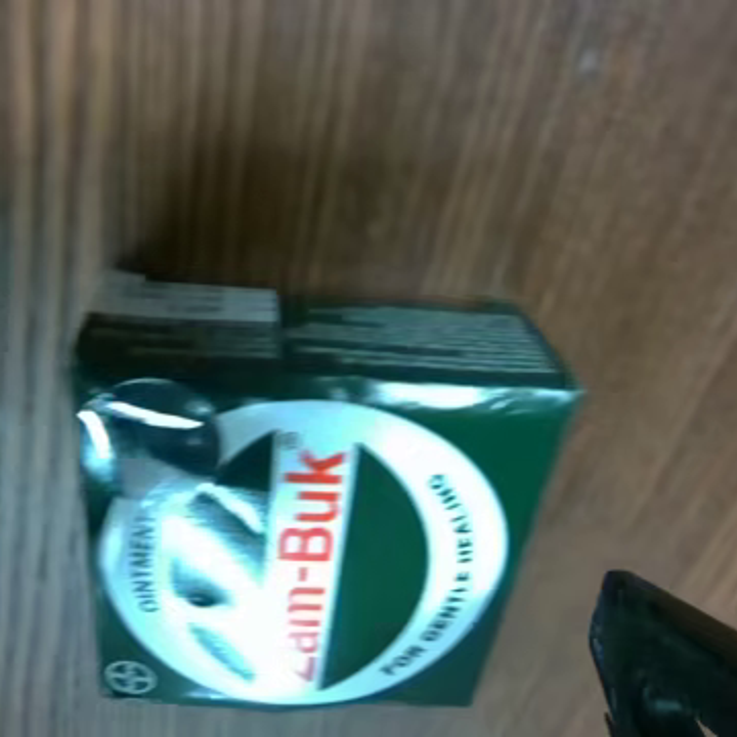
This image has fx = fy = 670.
Input: How far is the fingertip position from the green box at (324,432) (centimeters)? Return JSON.
Output: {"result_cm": 3.0}
